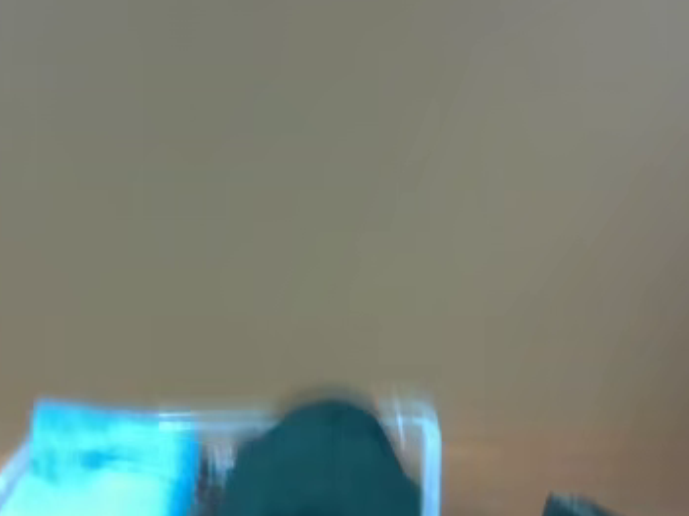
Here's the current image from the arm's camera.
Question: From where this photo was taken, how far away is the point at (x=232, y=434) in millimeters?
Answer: The depth is 549 mm.

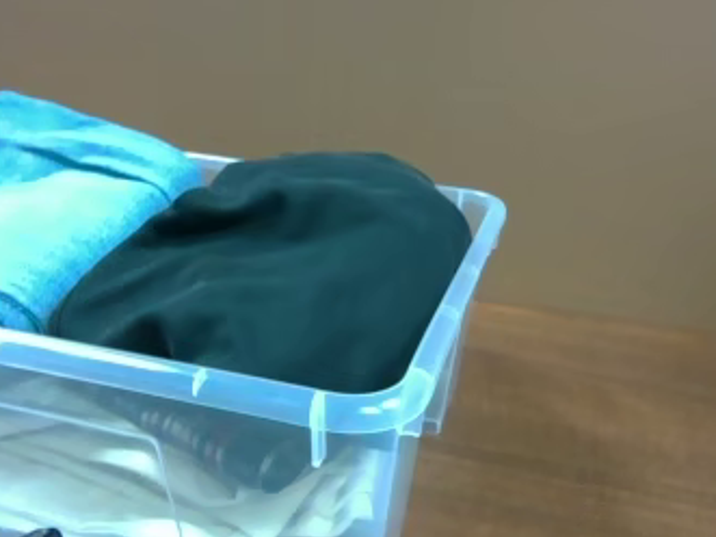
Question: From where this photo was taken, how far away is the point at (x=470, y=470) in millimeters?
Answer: The depth is 404 mm.

